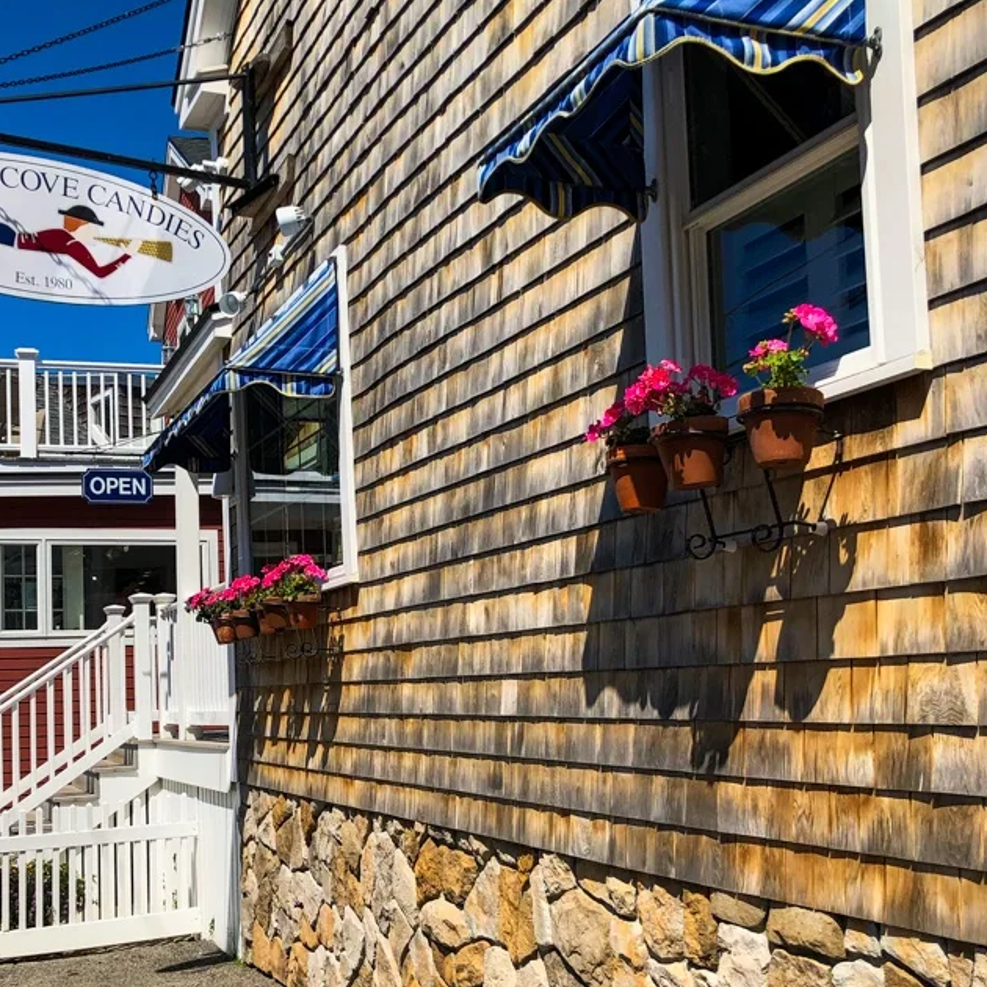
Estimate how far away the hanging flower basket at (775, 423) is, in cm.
317.2
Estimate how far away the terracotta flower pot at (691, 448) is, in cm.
346.1
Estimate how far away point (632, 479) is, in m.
3.789
